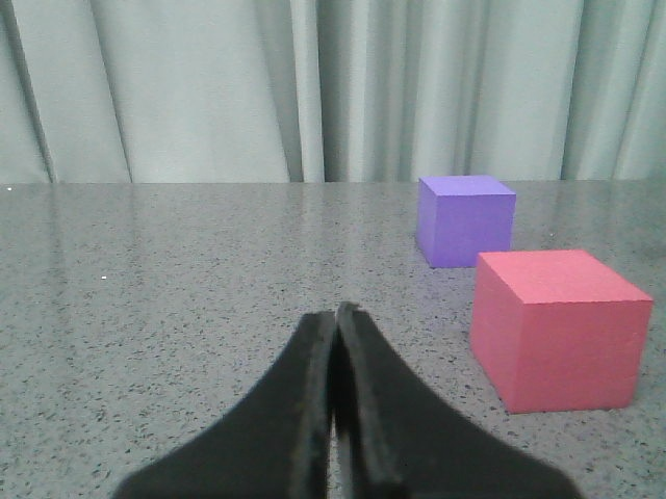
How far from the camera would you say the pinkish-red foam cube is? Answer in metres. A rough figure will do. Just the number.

0.23

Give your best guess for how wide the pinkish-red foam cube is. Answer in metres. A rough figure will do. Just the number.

0.09

